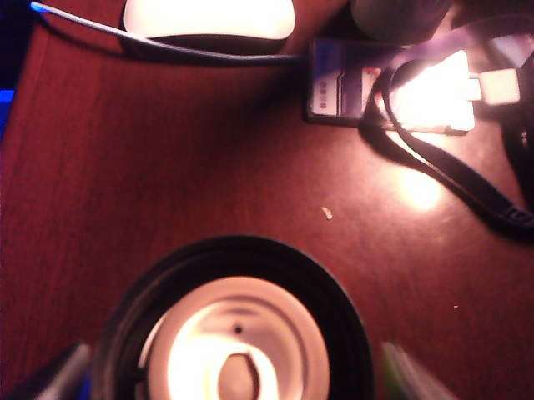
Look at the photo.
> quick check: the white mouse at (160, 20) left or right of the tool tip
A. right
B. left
B.
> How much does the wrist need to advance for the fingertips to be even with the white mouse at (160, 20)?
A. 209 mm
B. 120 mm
A.
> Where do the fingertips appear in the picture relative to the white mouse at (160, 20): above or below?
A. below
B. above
A.
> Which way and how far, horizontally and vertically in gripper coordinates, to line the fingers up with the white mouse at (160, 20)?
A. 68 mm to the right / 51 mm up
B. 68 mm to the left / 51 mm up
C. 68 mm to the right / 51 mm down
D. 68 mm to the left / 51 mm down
B.
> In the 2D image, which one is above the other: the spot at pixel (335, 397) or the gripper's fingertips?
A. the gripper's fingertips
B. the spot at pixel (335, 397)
A.
